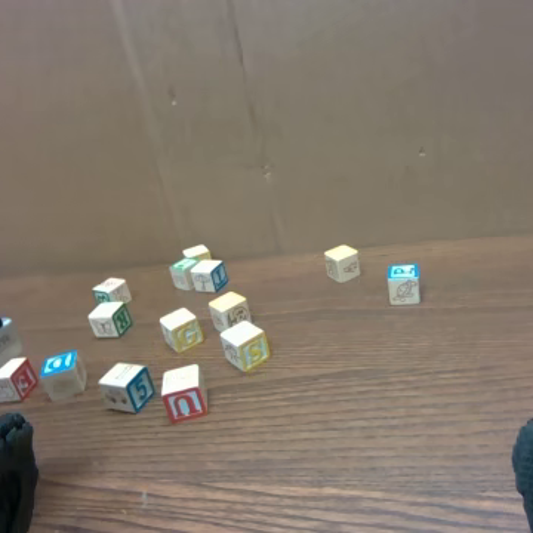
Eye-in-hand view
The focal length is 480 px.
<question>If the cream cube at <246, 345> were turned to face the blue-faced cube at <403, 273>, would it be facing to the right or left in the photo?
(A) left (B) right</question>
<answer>B</answer>
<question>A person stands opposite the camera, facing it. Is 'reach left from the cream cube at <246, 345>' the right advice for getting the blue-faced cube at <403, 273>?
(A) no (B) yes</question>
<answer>B</answer>
